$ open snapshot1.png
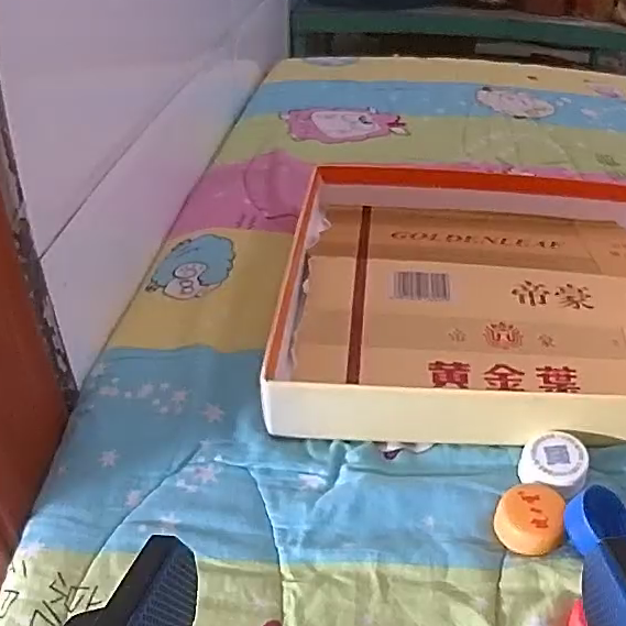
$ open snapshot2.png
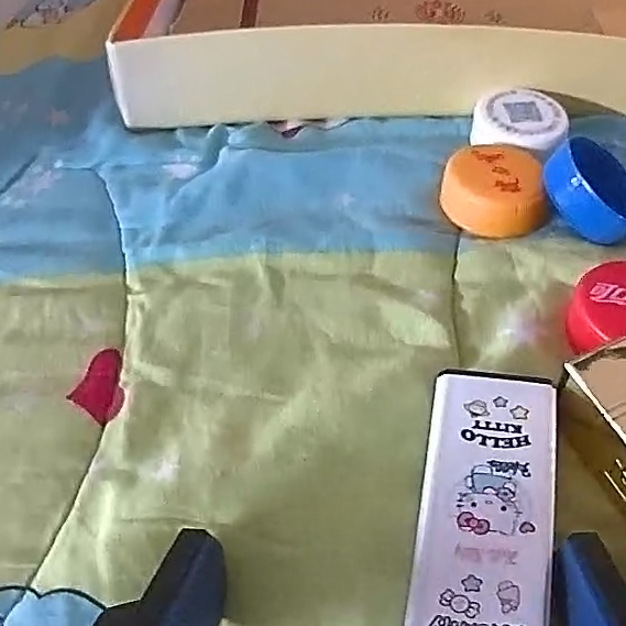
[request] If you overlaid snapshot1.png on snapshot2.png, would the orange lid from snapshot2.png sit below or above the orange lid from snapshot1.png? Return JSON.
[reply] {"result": "above"}
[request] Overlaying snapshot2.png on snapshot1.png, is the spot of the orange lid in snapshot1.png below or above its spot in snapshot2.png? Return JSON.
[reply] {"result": "below"}
